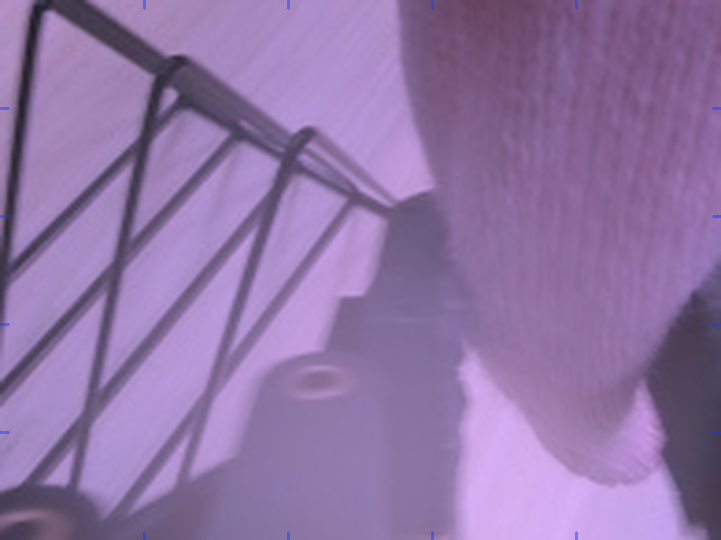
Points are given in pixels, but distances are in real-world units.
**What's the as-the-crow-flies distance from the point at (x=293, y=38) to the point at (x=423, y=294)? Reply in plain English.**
My estimate is 35.1 cm.

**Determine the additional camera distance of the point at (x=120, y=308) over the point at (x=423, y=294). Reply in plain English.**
Around 25.8 cm deeper.

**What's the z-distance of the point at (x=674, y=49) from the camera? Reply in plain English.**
7.2 cm or so.

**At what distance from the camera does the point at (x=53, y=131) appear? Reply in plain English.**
37.6 cm or so.

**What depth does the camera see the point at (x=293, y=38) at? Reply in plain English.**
Looks like 41.0 cm.

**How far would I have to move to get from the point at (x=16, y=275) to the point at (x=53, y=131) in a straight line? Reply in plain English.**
Roughly 7.2 cm.

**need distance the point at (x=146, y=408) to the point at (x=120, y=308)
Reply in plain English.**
That's roughly 4.3 cm.

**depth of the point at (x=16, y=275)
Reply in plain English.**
Roughly 34.3 cm from the viewpoint.

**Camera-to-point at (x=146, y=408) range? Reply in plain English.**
Roughly 32.3 cm from the viewpoint.

